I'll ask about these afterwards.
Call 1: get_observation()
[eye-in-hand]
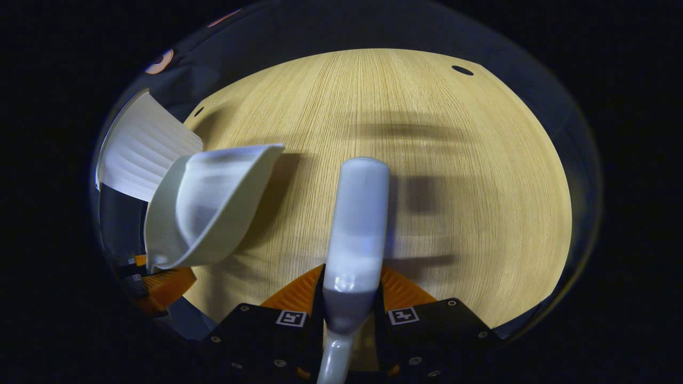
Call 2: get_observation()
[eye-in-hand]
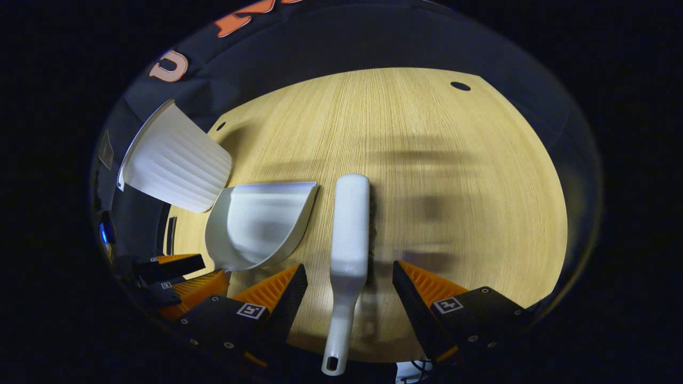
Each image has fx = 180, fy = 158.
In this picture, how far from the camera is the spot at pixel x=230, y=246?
about 234 millimetres
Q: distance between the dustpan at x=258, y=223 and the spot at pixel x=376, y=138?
about 236 millimetres
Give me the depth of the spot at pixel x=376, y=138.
about 246 millimetres
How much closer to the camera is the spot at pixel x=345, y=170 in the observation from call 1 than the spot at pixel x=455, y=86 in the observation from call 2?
141 millimetres
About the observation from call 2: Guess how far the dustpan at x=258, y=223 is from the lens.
about 241 millimetres
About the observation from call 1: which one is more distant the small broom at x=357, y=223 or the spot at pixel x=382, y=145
the spot at pixel x=382, y=145
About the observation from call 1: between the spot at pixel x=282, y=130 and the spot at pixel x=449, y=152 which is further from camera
the spot at pixel x=282, y=130
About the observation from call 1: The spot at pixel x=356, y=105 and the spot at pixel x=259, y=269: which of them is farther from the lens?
the spot at pixel x=356, y=105
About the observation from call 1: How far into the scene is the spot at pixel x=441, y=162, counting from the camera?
about 154 millimetres
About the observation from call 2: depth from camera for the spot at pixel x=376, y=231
about 193 millimetres
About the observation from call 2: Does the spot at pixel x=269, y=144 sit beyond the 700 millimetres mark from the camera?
no
